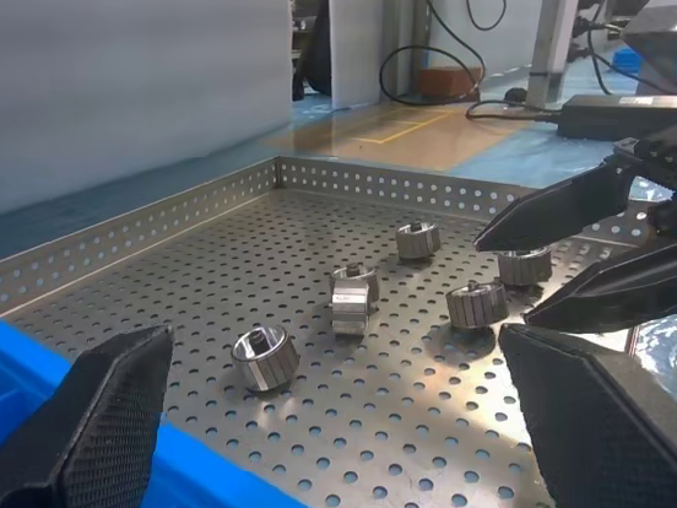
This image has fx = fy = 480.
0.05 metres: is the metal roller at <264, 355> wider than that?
No.

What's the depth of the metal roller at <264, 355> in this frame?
Maybe 0.260 metres.

